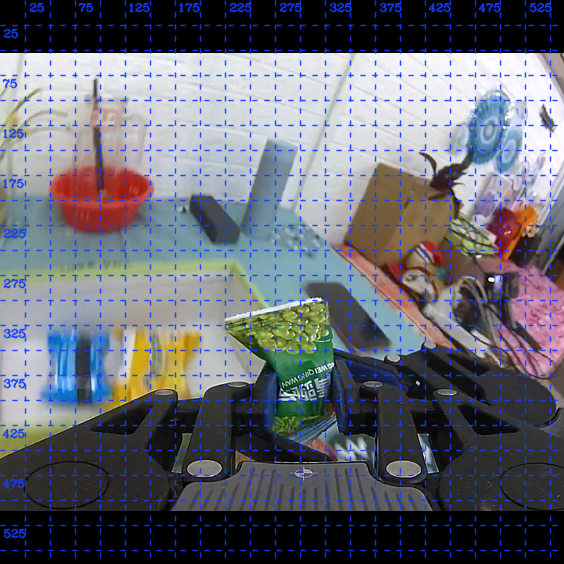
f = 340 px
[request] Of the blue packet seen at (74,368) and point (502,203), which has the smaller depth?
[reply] the blue packet seen at (74,368)
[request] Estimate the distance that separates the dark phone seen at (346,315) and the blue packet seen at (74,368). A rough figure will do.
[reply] approx. 38 centimetres
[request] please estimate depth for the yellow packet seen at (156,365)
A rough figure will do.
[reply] approx. 29 centimetres
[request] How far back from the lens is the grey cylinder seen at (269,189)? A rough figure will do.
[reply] approx. 59 centimetres
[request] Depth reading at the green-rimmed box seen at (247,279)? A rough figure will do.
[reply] approx. 35 centimetres
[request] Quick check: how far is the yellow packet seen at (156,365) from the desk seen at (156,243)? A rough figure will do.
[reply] approx. 28 centimetres
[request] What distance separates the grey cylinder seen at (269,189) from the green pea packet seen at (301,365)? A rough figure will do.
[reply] approx. 50 centimetres
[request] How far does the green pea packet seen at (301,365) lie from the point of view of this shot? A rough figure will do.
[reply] approx. 13 centimetres
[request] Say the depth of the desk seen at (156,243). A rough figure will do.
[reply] approx. 52 centimetres
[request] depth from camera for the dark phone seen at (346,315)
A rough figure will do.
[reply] approx. 50 centimetres
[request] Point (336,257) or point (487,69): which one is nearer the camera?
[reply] point (336,257)
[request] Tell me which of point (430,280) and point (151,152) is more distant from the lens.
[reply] point (430,280)
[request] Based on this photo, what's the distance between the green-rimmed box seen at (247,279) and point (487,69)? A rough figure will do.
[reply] approx. 109 centimetres
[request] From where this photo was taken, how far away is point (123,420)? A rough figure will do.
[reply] approx. 8 centimetres
